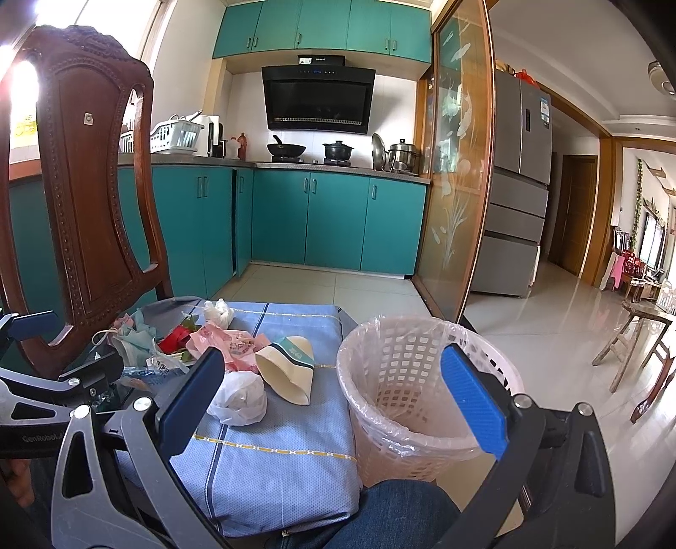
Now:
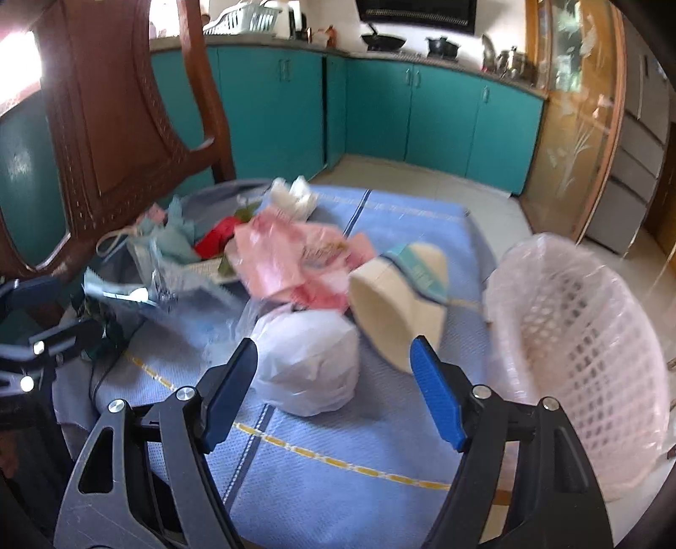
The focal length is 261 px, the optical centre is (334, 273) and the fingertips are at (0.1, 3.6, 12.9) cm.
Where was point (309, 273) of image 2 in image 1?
[235, 357]
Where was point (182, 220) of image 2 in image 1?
[147, 326]
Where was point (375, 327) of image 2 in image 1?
[271, 379]
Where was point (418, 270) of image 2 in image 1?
[292, 350]
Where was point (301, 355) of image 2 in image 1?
[237, 388]
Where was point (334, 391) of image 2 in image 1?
[256, 407]
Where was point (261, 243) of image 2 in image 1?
[207, 342]
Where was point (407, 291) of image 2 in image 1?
[285, 361]
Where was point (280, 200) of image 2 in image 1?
[211, 315]
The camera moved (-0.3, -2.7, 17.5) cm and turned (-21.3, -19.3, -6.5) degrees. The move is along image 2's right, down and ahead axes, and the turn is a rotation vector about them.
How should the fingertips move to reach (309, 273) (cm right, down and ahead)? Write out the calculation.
In image 1: (235, 357)
Lens distortion: too large to triangulate
Estimated depth ≈ 18.4 cm
Right of the camera = (x − centre x) × depth / focal length = (309 − 334) × 18.4 / 261 = -1.8 cm
Down from the camera = (y − centre y) × depth / focal length = (273 − 273) × 18.4 / 261 = 0.0 cm
From the fingertips = (right, down, depth) − fingertips = (-1.8, 0.0, 18.4) − (0.1, 3.6, 12.9) = (-1.9, -3.6, 5.5) cm
Would the fingertips close on that exact spot? no
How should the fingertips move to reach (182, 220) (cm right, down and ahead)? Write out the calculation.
In image 1: (147, 326)
Lens distortion: too large to triangulate
Estimated depth ≈ 26.3 cm
Right of the camera ≈ -17.9 cm
Down from the camera ≈ -6.3 cm
From the fingertips = (right, down, depth) − fingertips = (-17.9, -6.3, 26.3) − (0.1, 3.6, 12.9) = (-18.0, -9.9, 13.4) cm
Would the fingertips close on that exact spot? no
